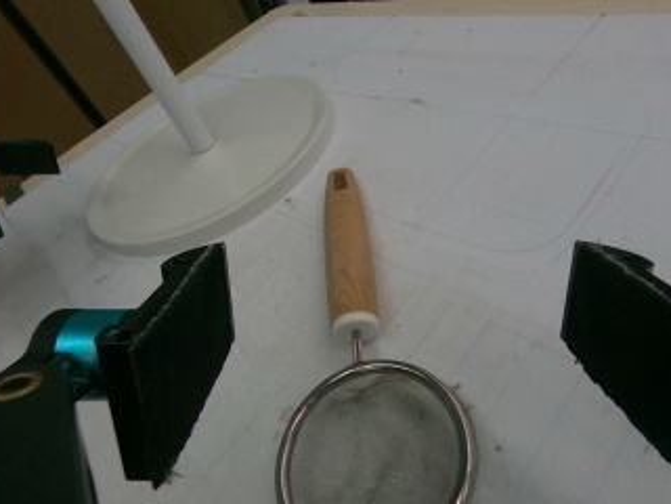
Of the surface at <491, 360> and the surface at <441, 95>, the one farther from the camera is the surface at <441, 95>.
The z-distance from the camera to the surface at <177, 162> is 361 mm.
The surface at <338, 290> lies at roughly 201 mm from the camera.
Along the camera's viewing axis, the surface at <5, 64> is 1555 mm out.
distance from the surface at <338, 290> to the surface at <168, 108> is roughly 216 mm
